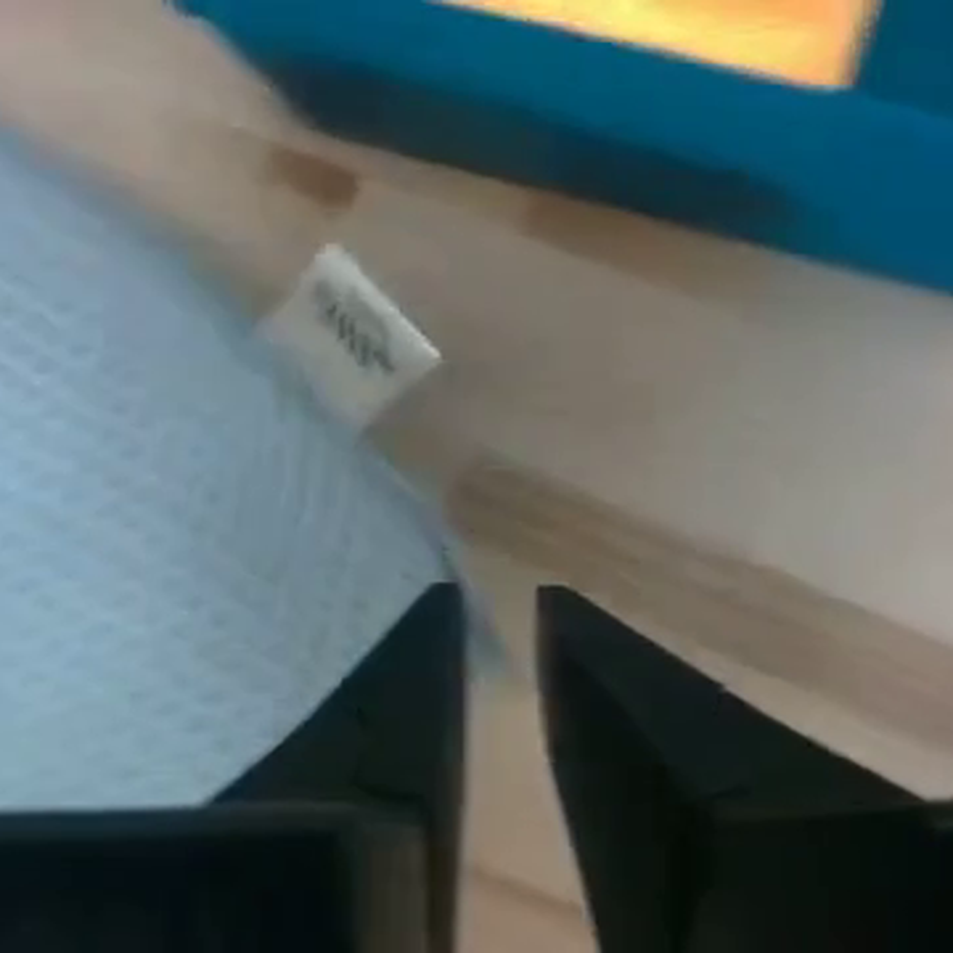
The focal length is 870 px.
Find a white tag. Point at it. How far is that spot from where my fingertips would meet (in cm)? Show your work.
Where the fingertips would meet: at (520, 624), depth: about 10.9 cm
White tag: at (350, 334), depth: about 18.1 cm
Ahead = object depth - fingertip depth = 18.1 - 10.9 = 7.2 cm
Right of the fingertips: about -2.8 cm
Down from the fingertips: about -4.8 cm
Distance = sqrt(ahead^2 + right^2 + down^2) = sqrt(7.2^2 + (-2.8)^2 + (-4.8)^2) = 9.1 cm
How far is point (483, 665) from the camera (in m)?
0.173
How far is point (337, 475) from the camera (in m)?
0.179
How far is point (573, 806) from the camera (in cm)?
9.0
